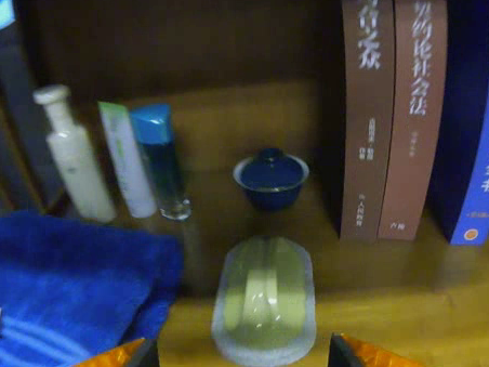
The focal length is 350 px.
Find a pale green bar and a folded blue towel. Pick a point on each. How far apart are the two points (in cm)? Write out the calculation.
Pale green bar: pixel (265, 302), depth: about 21.5 cm
Folded blue towel: pixel (56, 290), depth: about 22.3 cm
Gap across the image: about 14.8 cm
Depth gap = 22.3 - 21.5 = 0.8 cm
Total distance = sqrt(gap across the image^2 + depth gap^2) = sqrt(14.8^2 + 0.8^2) = 14.8 cm
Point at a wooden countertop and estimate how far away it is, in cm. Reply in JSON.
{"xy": [409, 310], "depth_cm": 24.5}
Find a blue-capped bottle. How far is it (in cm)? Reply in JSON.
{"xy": [161, 160], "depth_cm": 33.3}
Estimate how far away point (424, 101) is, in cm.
22.6
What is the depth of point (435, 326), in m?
0.227
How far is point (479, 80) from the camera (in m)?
0.208
